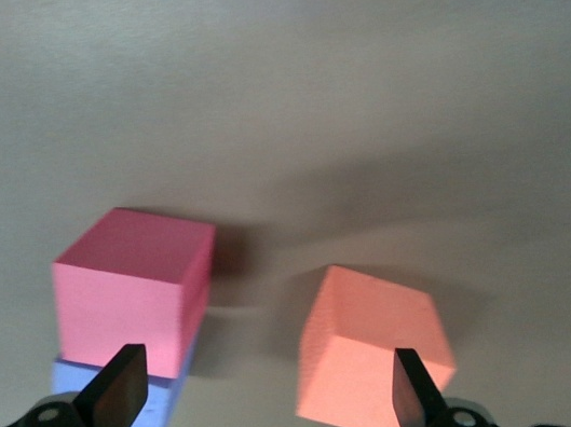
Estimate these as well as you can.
(1) With y pointing up, when moving the mouse from the crimson foam cube at x=132, y=284 to the sky-blue block at x=69, y=375, is the vertical offset negative or positive?
Solution: Negative
(2) Would the claim 'the orange block at x=364, y=316 sits to the left of the sky-blue block at x=69, y=375 from the camera's view' be accurate?
Solution: No
(3) For someone standing behind the camera and facing the same way, is the orange block at x=364, y=316 to their right or left of the sky-blue block at x=69, y=375?
Solution: Right
(4) If the photo is trimmed a little at a time from the top, which of the sky-blue block at x=69, y=375 or the crimson foam cube at x=132, y=284 gets cut off first?
Solution: The crimson foam cube
